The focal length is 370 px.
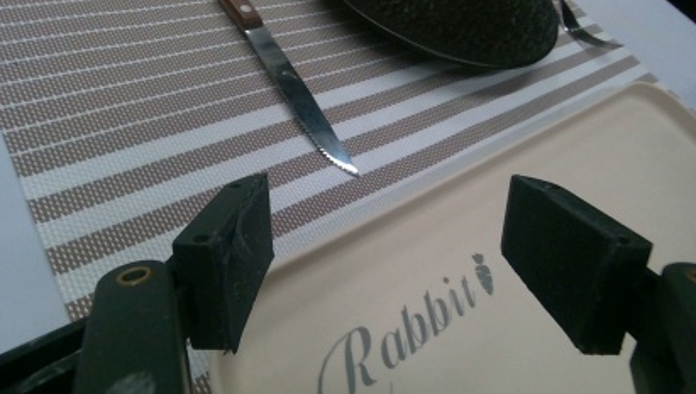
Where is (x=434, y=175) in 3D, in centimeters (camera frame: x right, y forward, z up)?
(4.8, 20.4, 1.2)

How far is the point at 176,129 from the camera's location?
0.17 m

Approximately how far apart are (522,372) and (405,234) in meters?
0.08

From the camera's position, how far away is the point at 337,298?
0.15 m

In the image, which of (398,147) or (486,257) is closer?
(486,257)

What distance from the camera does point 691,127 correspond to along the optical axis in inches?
11.19

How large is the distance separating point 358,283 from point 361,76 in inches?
5.14

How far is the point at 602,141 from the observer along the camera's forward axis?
10.03 inches

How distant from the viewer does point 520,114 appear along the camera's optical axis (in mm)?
251

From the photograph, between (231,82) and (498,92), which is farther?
(498,92)

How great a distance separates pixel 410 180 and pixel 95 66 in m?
0.17

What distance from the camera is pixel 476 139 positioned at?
0.23 meters

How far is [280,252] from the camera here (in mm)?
160

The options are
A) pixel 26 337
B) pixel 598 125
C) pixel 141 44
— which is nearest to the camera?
pixel 26 337

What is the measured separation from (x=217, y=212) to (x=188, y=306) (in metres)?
0.02

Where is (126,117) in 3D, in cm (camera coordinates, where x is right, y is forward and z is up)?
(-10.3, 17.1, 3.7)

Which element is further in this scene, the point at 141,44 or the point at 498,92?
the point at 498,92

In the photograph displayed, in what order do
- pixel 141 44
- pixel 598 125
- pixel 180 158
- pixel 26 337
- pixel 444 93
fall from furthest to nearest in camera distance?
pixel 598 125 → pixel 444 93 → pixel 141 44 → pixel 180 158 → pixel 26 337

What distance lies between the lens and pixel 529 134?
221 mm

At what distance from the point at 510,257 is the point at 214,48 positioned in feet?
0.62

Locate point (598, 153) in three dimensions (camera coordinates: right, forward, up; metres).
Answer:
(0.171, 0.247, 0.030)

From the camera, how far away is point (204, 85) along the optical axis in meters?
0.19

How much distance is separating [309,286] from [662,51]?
427mm
